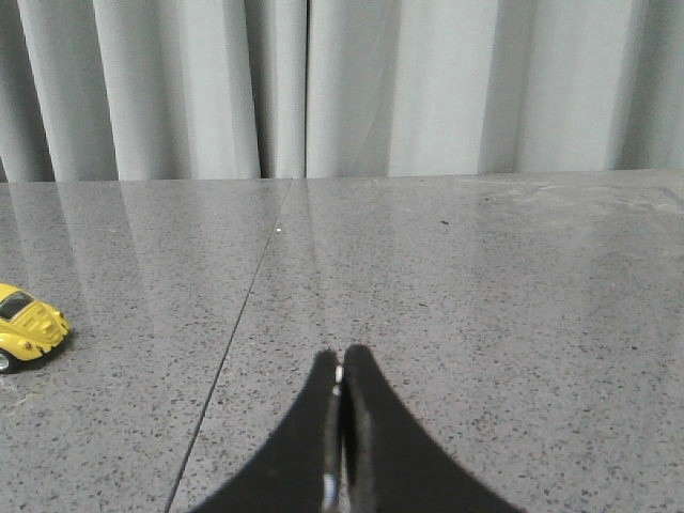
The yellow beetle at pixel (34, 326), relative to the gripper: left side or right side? left
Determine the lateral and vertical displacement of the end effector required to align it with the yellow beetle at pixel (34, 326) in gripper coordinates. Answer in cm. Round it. left: 18 / down: 8
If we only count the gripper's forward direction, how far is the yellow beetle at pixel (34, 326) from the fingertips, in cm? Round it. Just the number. 17
